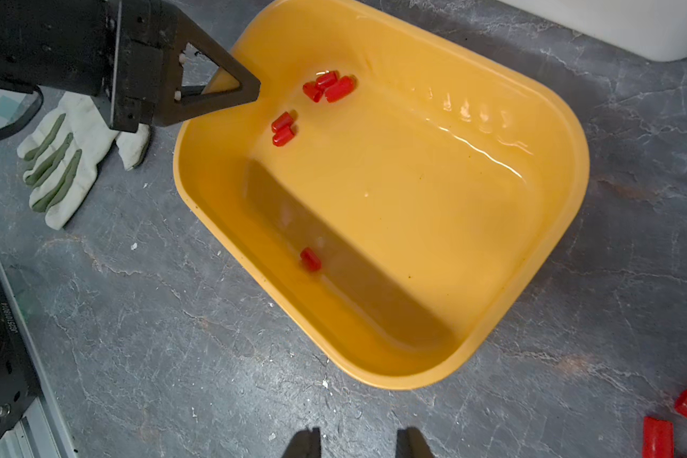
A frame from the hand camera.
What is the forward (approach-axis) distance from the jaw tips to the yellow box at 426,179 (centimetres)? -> Around 18.5 centimetres.
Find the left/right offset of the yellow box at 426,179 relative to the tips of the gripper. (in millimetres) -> 47 millimetres right.
